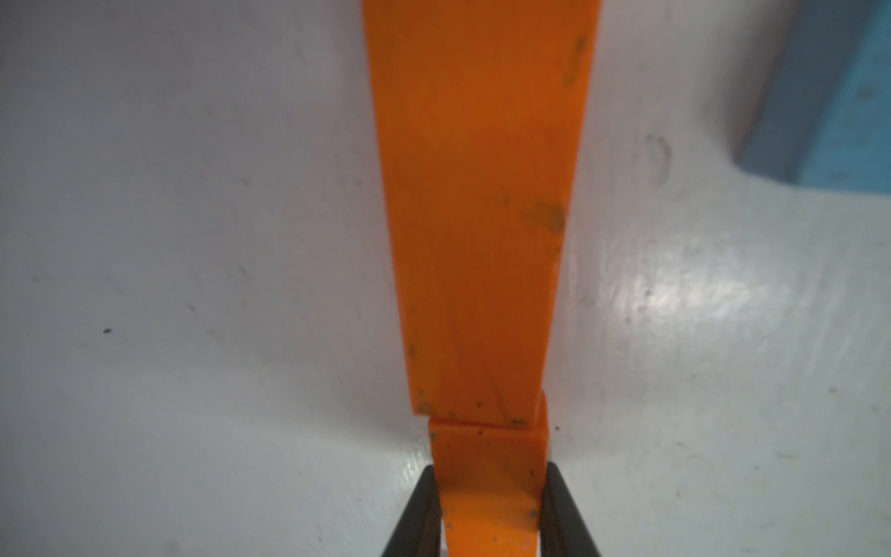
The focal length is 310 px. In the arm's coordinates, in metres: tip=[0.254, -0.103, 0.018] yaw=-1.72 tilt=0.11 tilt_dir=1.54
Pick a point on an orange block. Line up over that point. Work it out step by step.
Orange block: pixel (490, 491)
Where the gripper would land: (472, 474)
Gap right in the picture: about 0.005 m
Gap up in the picture: about 0.012 m (measured in the arm's xy plane; from this camera angle, the point appears below the landing spot)
Picture right, in the arm's axes = (cos(yaw), sin(yaw)) = (cos(-1.72), sin(-1.72)) = (-0.149, -0.989)
Picture up, in the arm's axes = (-sin(yaw), cos(yaw)) = (0.989, -0.149)
Move = gap right * picture right + gap up * picture up = 0.005 * (-0.149, -0.989) + 0.012 * (0.989, -0.149) = (0.011, -0.007) m
New position = tip + move = (0.254, -0.103) + (0.011, -0.007) = (0.265, -0.110) m
Length of the move = sqrt(0.011^2 + (-0.007)^2) = 0.013 m
Lined up already (within 0.02 m)? 0.013 < 0.02, so yes
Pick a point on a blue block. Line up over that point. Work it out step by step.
Blue block: pixel (829, 120)
Where the gripper would land: (472, 474)
Gap right in the picture: about 0.048 m
Gap up in the picture: about 0.089 m
Picture right, in the arm's axes = (cos(yaw), sin(yaw)) = (cos(-1.72), sin(-1.72)) = (-0.149, -0.989)
Picture up, in the arm's axes = (-sin(yaw), cos(yaw)) = (0.989, -0.149)
Move = gap right * picture right + gap up * picture up = 0.048 * (-0.149, -0.989) + 0.089 * (0.989, -0.149) = (0.081, -0.061) m
New position = tip + move = (0.254, -0.103) + (0.081, -0.061) = (0.335, -0.164) m
Length of the move = sqrt(0.081^2 + (-0.061)^2) = 0.101 m
Lined up already (within 0.02 m)? 0.101 >= 0.02, so no
